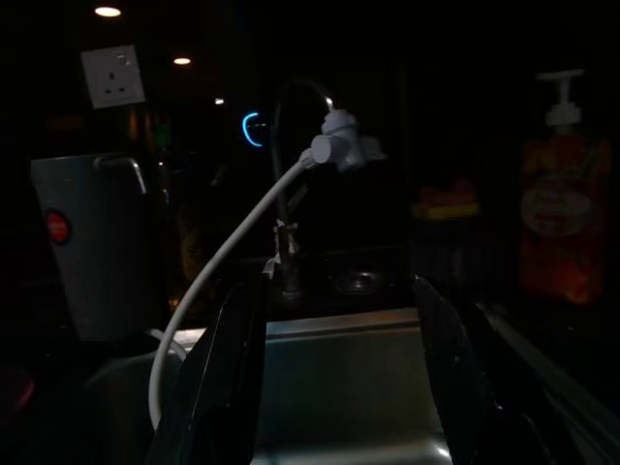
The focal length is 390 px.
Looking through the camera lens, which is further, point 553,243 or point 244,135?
point 244,135

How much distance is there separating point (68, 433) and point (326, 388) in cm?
31.0

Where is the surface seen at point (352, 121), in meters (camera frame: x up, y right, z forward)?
(0.111, 0.045, 0.410)

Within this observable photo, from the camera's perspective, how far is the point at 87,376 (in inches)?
19.40

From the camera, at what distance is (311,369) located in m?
0.527

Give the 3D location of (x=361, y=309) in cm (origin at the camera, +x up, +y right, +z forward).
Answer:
(-11.6, 7.4, 54.8)

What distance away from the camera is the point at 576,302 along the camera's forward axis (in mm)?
465

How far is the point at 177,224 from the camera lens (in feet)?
1.813

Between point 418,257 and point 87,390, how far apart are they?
47.6cm

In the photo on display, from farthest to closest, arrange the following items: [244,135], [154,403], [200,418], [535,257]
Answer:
1. [244,135]
2. [535,257]
3. [154,403]
4. [200,418]

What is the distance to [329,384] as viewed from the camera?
0.529 metres

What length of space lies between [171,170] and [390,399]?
0.440 metres

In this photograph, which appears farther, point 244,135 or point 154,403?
point 244,135

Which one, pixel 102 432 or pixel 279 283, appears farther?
pixel 279 283

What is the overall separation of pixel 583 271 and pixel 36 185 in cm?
67.0

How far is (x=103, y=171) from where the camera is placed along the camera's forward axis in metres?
0.471

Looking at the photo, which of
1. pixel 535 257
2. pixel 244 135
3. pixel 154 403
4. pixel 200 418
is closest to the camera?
pixel 200 418

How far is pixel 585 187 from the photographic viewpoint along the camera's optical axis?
43.6cm

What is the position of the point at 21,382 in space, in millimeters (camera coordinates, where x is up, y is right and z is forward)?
(-156, -288, 390)

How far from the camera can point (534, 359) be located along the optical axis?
1.380 ft

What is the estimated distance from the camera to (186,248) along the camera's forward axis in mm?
562

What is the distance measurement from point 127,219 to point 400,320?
0.384m

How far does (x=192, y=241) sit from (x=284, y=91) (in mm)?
249
